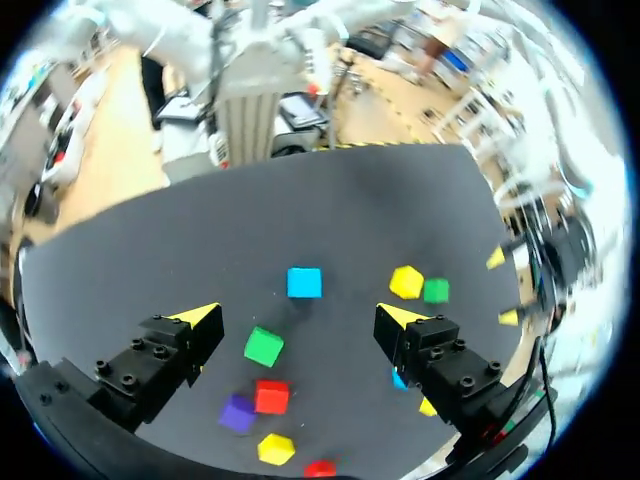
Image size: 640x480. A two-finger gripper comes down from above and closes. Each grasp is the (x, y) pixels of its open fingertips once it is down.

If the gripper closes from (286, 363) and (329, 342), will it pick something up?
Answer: No

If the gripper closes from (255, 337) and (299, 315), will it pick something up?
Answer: No

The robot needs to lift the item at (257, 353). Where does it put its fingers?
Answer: [[239, 332], [284, 353]]

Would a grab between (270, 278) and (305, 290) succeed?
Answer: No

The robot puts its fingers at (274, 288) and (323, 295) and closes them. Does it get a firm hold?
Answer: Yes

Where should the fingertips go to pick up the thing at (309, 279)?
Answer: [[275, 283], [323, 284]]

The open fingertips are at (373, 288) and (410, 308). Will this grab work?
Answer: No

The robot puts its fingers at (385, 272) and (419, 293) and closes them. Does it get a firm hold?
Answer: Yes

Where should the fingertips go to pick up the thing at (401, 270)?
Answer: [[401, 260], [405, 306]]

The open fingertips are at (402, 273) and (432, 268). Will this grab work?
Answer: No

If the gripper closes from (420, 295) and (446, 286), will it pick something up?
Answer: Yes

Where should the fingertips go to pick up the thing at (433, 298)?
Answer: [[433, 317], [434, 266]]

